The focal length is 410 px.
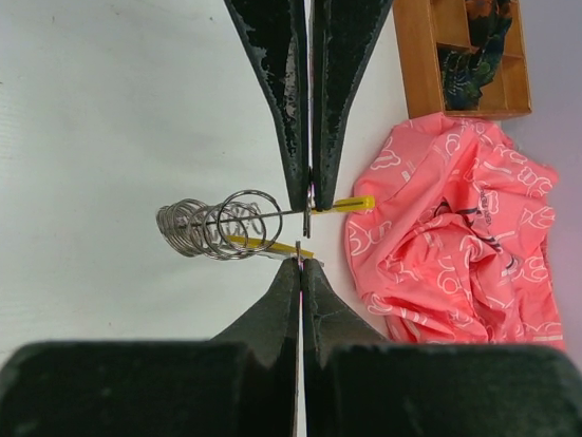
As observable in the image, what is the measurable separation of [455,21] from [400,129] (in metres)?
0.185

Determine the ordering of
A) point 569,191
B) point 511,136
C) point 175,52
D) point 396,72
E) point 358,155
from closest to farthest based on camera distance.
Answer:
point 175,52 < point 358,155 < point 396,72 < point 569,191 < point 511,136

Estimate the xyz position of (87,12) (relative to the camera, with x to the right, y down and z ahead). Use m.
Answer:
(-0.144, -0.146, 0.296)

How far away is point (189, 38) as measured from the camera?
1.118 feet

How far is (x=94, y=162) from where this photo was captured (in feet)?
0.966

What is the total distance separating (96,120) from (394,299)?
0.306 m

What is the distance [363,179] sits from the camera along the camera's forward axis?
43.6 cm

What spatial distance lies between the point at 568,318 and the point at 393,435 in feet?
2.348

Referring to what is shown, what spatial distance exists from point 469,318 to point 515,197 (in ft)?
0.726

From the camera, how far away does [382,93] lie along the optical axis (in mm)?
485

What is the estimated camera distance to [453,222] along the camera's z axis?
510mm

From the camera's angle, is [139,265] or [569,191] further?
[569,191]

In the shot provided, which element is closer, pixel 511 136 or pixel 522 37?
pixel 522 37

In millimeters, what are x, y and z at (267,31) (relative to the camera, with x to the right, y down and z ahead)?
(-5, -39, 86)

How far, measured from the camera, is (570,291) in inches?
23.55

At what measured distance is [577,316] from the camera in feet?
1.936

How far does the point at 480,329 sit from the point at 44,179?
0.439 meters

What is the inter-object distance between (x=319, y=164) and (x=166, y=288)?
0.792 ft

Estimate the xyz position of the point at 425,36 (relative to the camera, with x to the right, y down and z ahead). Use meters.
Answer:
(0.157, -0.213, 0.474)

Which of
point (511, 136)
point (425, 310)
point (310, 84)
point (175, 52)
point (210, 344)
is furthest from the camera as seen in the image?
point (511, 136)

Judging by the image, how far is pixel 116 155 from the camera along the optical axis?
0.303m

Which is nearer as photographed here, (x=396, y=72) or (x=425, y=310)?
(x=425, y=310)

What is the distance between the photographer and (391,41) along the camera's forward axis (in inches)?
19.61
